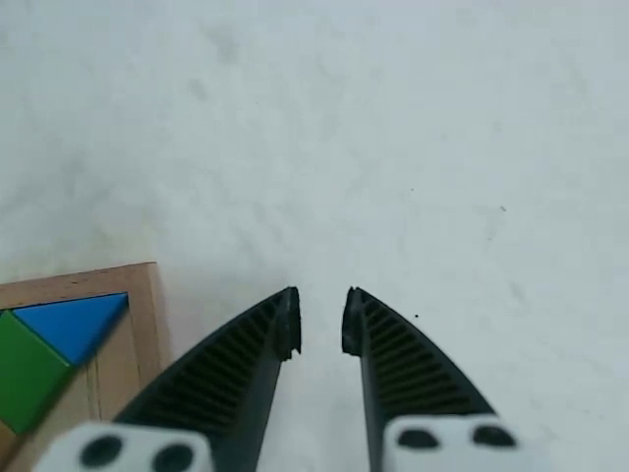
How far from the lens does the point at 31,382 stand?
16.6cm

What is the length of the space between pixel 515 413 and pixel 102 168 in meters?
0.184

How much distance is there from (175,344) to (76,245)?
5.7cm

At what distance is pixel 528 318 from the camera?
0.160m

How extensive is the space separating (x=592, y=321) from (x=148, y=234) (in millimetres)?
169

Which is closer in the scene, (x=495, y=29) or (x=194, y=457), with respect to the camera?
(x=194, y=457)

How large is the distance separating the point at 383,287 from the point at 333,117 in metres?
0.069

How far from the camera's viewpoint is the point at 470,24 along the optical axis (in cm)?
16.9

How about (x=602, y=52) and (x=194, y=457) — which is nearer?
(x=194, y=457)

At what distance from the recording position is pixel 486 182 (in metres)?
0.165

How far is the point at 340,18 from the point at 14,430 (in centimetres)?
20.1

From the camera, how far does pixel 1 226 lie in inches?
7.22

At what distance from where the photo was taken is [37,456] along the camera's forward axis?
6.85 inches

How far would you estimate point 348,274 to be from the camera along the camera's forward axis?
16.8 centimetres

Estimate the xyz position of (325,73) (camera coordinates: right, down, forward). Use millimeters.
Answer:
(0, -64, 174)

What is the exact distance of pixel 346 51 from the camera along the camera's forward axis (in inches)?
6.84

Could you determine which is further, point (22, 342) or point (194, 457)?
point (22, 342)

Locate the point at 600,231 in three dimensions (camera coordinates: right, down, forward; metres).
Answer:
(0.098, -0.002, 0.159)

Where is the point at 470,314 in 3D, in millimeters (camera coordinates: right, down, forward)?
(53, 29, 163)

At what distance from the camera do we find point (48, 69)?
0.610 feet

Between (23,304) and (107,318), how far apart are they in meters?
0.035
